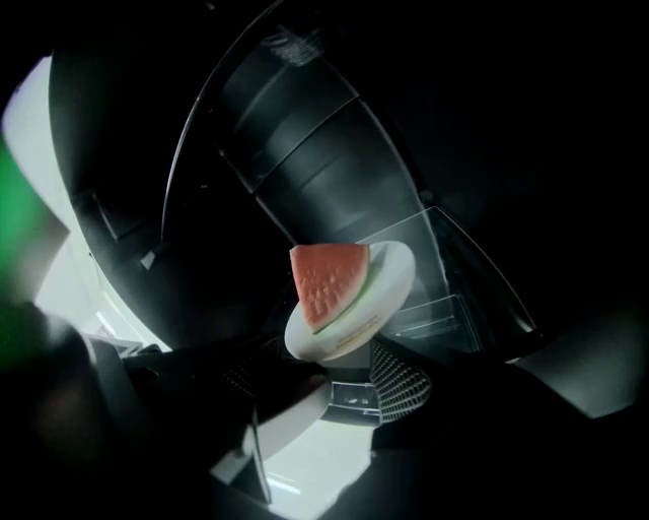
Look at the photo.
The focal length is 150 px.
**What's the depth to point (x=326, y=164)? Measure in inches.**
10.0 in

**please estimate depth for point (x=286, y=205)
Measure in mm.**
323 mm

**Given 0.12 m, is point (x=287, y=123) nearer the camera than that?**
no

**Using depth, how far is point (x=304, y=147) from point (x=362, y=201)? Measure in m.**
0.148 m

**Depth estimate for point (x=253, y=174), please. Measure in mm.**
298 mm

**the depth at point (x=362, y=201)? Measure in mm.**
274 mm

